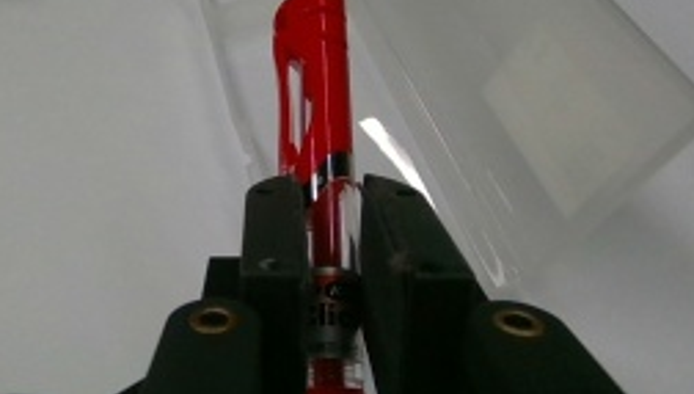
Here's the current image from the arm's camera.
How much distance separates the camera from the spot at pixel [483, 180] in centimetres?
22.8
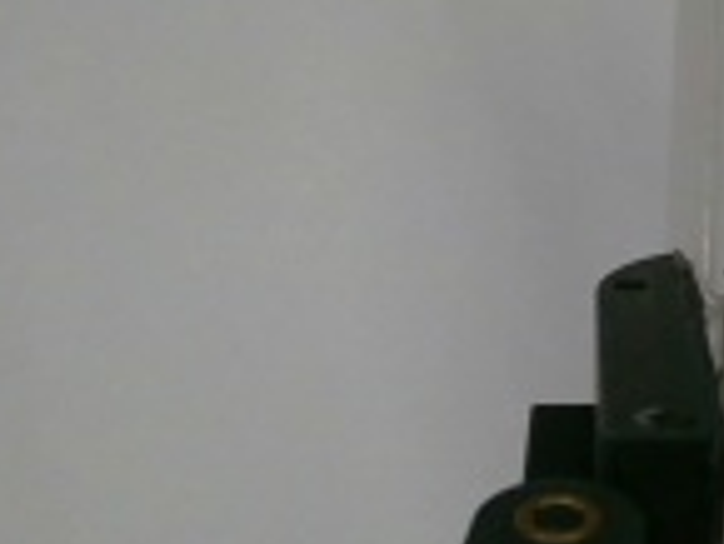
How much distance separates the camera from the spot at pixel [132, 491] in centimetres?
18.0
